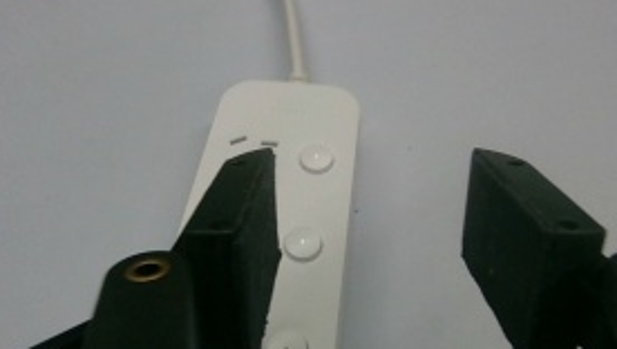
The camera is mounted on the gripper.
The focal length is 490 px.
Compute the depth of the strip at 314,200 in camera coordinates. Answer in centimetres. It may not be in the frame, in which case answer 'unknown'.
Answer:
approximately 20.3 cm
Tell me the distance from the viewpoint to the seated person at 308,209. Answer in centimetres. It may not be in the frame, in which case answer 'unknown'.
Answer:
unknown
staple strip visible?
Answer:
no
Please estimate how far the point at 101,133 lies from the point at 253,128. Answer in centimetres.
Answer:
approximately 10.1 cm
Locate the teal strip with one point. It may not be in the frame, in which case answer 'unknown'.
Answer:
unknown
